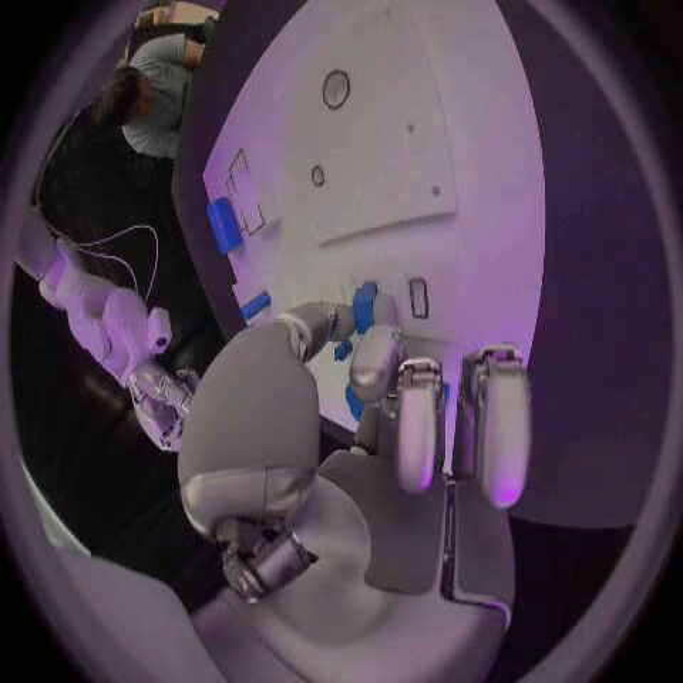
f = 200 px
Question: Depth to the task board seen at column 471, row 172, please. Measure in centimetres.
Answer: 7.5 cm

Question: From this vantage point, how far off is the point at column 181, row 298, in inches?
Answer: 29.5 in

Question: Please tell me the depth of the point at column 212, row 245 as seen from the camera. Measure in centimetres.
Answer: 28.6 cm

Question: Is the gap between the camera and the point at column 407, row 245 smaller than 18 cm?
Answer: yes

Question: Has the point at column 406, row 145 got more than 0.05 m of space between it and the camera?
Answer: yes

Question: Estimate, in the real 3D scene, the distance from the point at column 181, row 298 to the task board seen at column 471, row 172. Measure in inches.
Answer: 43.7 in

